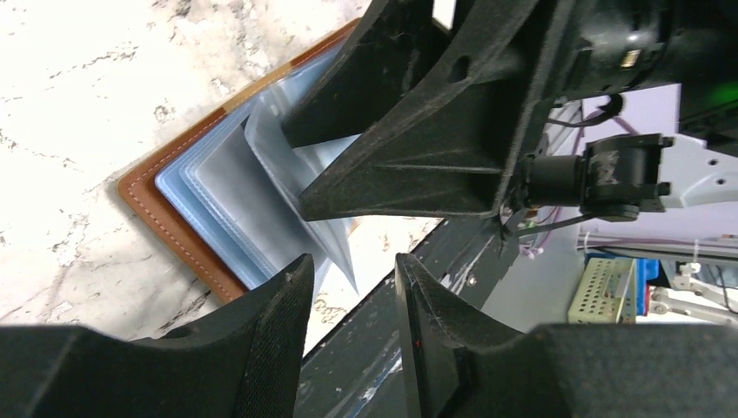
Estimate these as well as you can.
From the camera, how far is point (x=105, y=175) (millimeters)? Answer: 137 mm
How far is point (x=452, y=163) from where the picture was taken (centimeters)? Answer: 14.3 cm
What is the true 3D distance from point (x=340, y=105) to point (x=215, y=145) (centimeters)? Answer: 6.5 cm
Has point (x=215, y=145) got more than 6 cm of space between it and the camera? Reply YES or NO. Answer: YES
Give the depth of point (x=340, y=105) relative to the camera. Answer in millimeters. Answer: 189 mm
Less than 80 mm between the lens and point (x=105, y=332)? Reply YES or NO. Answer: NO
